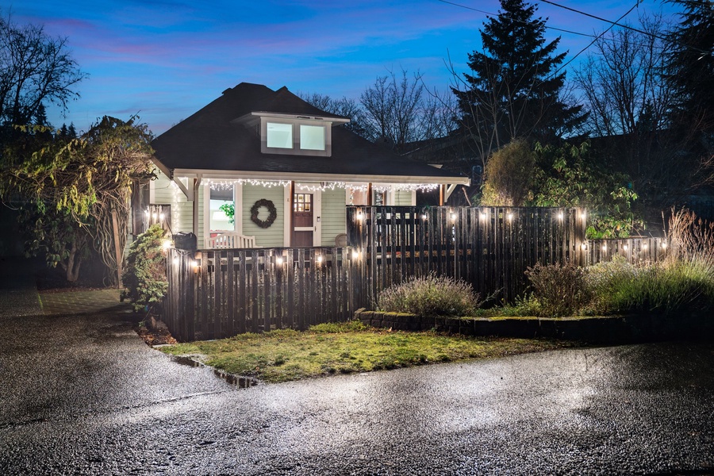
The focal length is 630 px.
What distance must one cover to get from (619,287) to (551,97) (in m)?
23.4

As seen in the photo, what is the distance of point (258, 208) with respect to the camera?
62.6 feet

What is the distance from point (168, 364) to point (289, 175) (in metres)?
10.6

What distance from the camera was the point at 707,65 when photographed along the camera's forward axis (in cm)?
2436

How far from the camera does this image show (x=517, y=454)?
4.45 meters

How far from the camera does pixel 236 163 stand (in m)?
17.2

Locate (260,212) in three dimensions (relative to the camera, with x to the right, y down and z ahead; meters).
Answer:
(-2.91, -0.78, 19.11)

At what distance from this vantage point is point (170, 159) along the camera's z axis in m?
16.5

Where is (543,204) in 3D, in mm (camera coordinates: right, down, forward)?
(4814, -872, 16406)

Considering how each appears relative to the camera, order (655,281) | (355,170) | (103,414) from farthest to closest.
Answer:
(355,170) > (655,281) > (103,414)

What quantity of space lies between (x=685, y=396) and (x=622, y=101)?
21.8 metres

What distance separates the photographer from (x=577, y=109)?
3189 cm

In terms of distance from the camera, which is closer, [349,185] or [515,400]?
[515,400]

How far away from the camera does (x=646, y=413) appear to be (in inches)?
213

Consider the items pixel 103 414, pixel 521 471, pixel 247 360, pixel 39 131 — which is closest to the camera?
pixel 521 471

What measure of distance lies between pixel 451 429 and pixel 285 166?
45.2ft

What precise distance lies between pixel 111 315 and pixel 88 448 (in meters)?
7.26

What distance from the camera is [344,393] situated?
6.00 meters

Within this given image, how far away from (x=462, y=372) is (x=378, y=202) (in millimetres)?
15458

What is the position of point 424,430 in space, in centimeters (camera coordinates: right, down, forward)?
(53, 151, 497)

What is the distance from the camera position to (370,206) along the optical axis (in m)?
10.6

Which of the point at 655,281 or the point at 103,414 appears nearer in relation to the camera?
the point at 103,414

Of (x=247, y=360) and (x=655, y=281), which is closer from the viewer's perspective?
(x=247, y=360)
